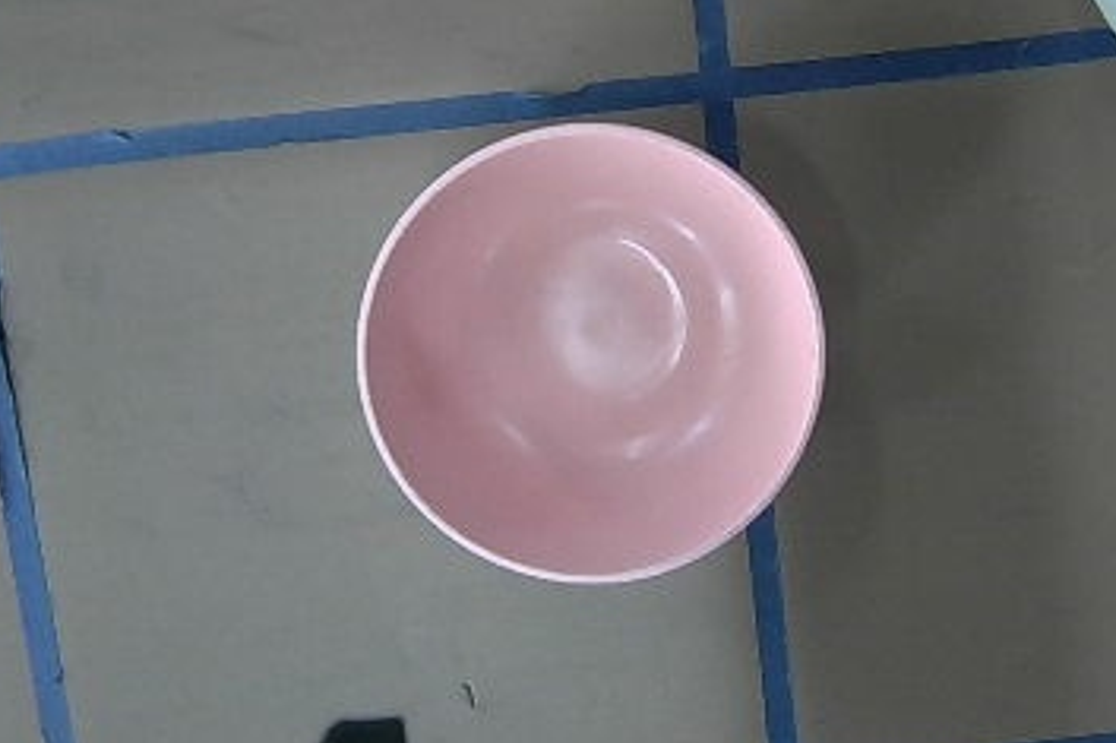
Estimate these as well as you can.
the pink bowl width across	0.13 m
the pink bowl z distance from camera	0.46 m
